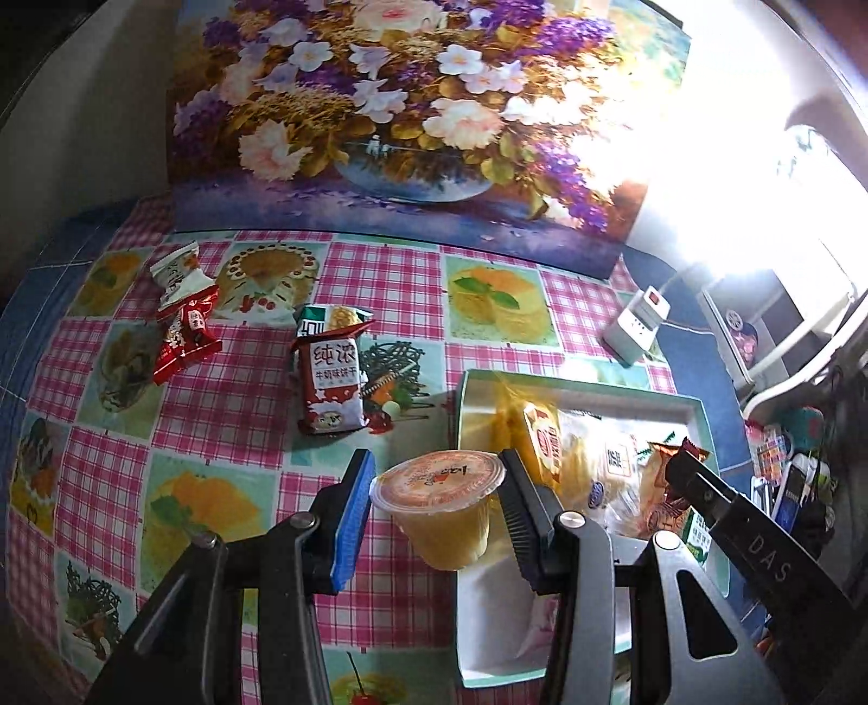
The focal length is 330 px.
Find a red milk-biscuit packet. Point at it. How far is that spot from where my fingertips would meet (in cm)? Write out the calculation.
Where the fingertips would meet: at (431, 458), depth ~ 13.1 cm
Red milk-biscuit packet: at (331, 388), depth ~ 21.4 cm
Ahead = object depth - fingertip depth = 21.4 - 13.1 = 8.3 cm
Right of the fingertips ~ -6.7 cm
Down from the fingertips ~ -2.4 cm
Straight-line distance = sqrt(ahead**2 + right**2 + down**2) = sqrt(8.3**2 + (-6.7)**2 + (-2.4)**2) = 10.9 cm
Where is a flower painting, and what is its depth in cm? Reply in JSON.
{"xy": [401, 109], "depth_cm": 25.3}
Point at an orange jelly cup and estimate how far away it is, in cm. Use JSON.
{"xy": [442, 510], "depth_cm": 9.3}
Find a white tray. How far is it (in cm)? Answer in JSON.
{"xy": [575, 391], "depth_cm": 27.4}
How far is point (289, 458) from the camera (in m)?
0.221
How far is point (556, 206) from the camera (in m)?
0.332
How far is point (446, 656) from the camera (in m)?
0.166
